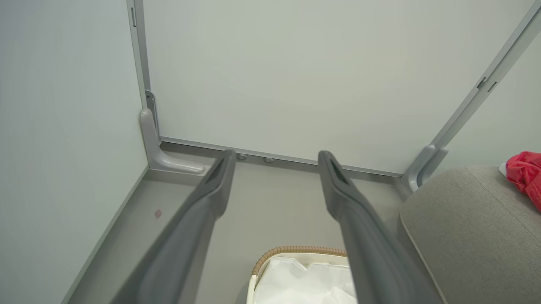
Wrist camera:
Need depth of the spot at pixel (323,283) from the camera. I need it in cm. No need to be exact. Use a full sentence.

The estimated depth of the spot at pixel (323,283) from the camera is 44 cm.

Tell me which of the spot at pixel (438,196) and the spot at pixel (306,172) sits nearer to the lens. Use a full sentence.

Looking at the spot at pixel (438,196) and the spot at pixel (306,172), what sits nearer the lens is the spot at pixel (438,196).

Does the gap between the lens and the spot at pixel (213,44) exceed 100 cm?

Nope

